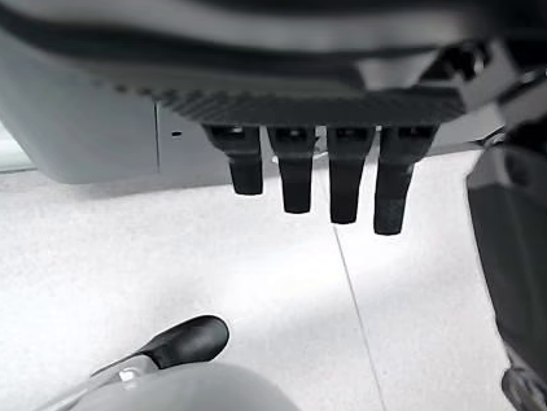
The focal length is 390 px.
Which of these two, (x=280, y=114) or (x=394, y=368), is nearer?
(x=280, y=114)

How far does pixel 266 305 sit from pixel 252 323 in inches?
1.39

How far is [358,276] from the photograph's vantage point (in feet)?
2.144

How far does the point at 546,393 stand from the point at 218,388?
15.1 cm

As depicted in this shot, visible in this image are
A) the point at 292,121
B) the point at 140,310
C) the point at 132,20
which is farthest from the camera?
the point at 140,310

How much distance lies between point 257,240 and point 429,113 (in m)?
0.572

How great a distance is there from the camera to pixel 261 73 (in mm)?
60

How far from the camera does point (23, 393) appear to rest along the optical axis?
525 mm

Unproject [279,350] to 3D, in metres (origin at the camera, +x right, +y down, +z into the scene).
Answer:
(0.009, 0.226, 0.594)

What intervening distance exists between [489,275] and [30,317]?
2.025 ft

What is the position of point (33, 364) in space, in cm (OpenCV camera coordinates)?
(-31.5, 21.2, 53.7)

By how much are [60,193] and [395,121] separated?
614 millimetres

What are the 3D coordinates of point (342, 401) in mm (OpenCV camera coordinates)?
(111, 314, 595)

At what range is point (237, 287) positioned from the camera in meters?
0.608

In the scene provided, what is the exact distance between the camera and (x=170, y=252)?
0.602m

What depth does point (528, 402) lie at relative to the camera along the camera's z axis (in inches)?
3.16

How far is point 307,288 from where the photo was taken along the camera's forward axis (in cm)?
63.0

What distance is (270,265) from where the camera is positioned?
627mm

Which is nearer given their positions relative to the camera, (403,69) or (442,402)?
(403,69)

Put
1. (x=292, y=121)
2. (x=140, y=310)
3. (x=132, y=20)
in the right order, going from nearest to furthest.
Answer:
(x=132, y=20) → (x=292, y=121) → (x=140, y=310)

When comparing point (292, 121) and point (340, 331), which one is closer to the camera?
point (292, 121)

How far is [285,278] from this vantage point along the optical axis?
62.7cm

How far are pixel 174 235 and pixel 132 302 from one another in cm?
11.3
